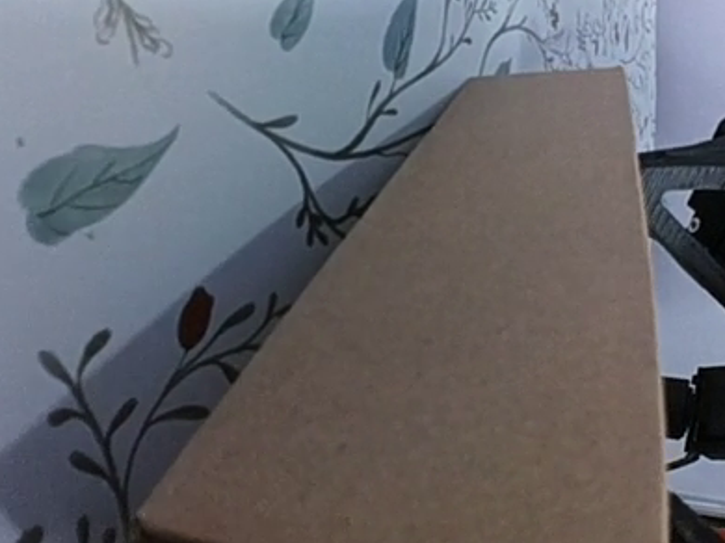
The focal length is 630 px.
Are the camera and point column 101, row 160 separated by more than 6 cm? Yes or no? Yes.
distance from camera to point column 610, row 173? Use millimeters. 119 mm.
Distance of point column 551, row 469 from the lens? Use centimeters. 6.2 cm.
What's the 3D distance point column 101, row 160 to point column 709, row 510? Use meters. 0.895 m.
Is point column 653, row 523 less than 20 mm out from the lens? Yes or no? No.
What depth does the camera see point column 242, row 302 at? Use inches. 4.9 in.
